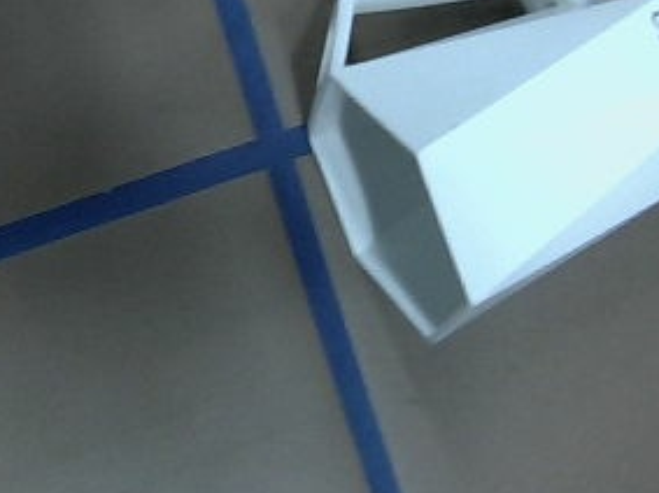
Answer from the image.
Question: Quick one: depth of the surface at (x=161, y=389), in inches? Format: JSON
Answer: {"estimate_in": 13.6}

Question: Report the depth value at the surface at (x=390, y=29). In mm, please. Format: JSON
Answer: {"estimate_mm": 353}

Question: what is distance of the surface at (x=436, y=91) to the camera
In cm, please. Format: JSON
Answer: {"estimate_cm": 29.6}

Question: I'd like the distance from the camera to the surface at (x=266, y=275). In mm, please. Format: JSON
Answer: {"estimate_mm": 352}

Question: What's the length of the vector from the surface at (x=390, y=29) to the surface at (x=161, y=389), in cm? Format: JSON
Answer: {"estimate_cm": 13.8}

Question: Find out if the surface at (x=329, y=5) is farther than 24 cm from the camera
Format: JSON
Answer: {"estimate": true}

